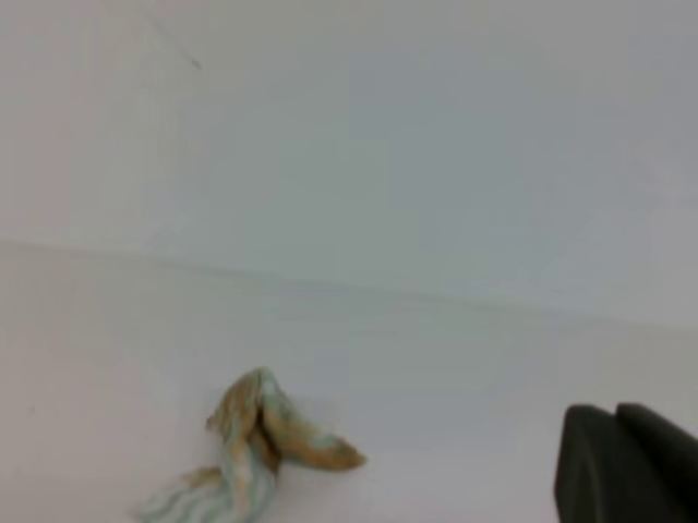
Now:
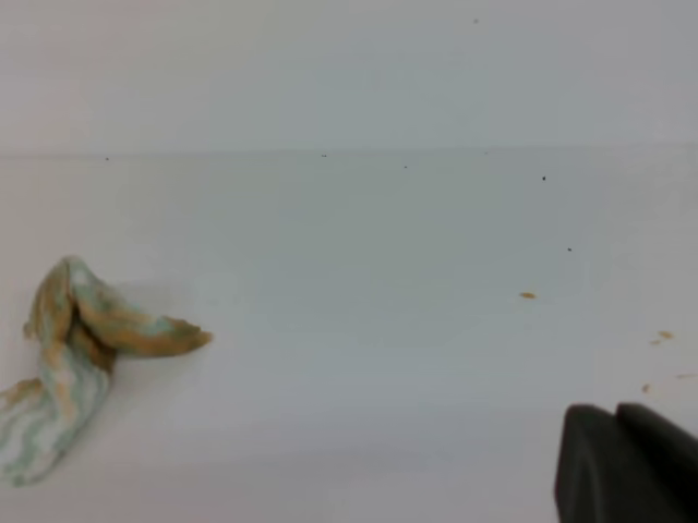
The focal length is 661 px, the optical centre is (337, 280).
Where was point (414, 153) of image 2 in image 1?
[568, 312]
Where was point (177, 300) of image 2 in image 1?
[338, 418]
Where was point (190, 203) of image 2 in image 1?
[355, 329]
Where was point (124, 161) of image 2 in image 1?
[301, 284]
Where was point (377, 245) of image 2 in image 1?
[527, 398]
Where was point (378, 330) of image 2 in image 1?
[525, 483]
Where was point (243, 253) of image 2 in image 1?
[399, 384]
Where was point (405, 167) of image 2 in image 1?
[558, 325]
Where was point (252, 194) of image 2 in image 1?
[410, 329]
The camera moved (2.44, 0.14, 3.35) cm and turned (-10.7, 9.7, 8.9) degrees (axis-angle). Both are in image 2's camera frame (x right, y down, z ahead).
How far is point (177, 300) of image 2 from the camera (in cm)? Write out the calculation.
In image 1: (338, 418)
Lens distortion: small
Without the rotation = (338, 418) rotated by (10.7, -9.7, -8.9) degrees = (238, 301)
Shift in x = 238 − 177 = 61 px
Pixels from centre = 238 − 337 = -99 px
Depth = (focal length × move right − pixels from centre × move ahead) / shift = (661 × 2.44 − (-99) × 3.35) / 61 = (1612.84 − (-331.65)) / 61 = 1944.49 / 61 = 31.9 cm
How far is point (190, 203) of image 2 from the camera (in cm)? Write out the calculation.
In image 1: (355, 329)
Lens distortion: small
Without the rotation = (355, 329) rotated by (10.7, -9.7, -8.9) degrees = (240, 211)
Shift in x = 240 − 190 = 50 px
Pixels from centre = 240 − 337 = -97 px
Depth = (focal length × move right − pixels from centre × move ahead) / shift = (661 × 2.44 − (-97) × 3.35) / 50 = (1612.84 − (-324.95)) / 50 = 1937.79 / 50 = 38.8 cm
